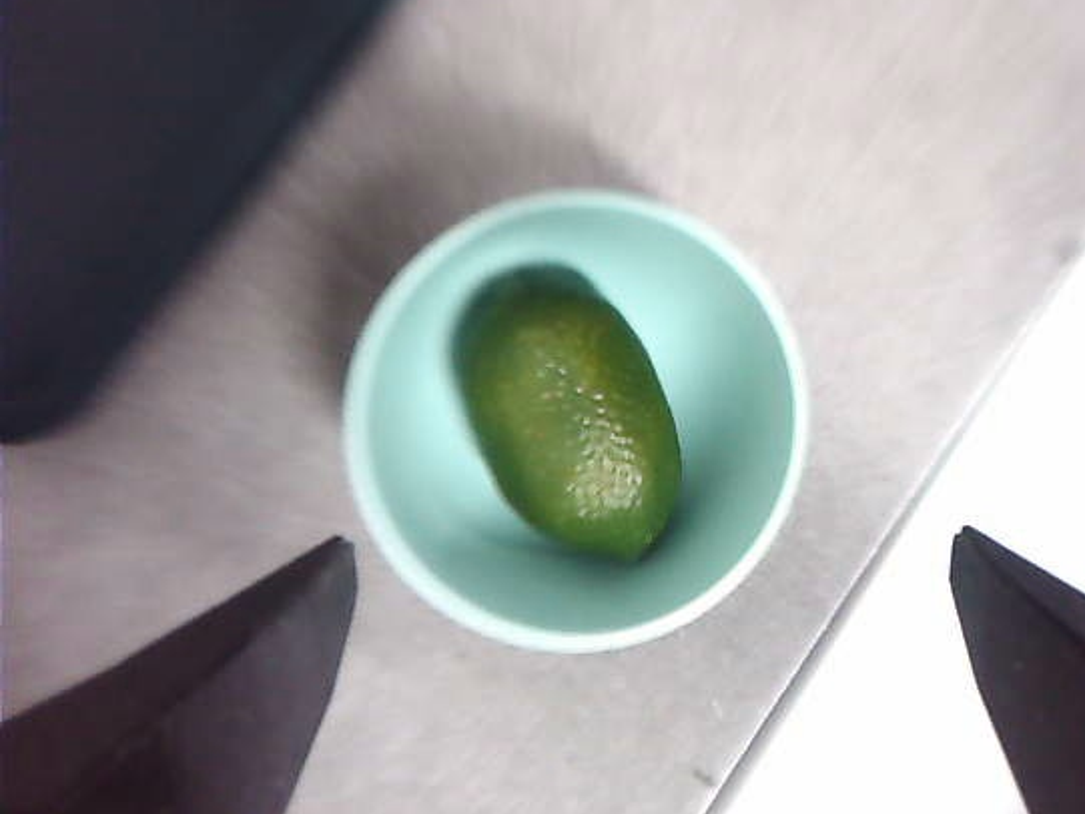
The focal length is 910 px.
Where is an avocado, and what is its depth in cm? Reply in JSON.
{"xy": [570, 426], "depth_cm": 24.4}
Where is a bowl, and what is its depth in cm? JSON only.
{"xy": [712, 325], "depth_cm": 26.7}
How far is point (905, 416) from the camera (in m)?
0.309
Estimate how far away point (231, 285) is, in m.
0.271
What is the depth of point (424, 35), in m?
0.275
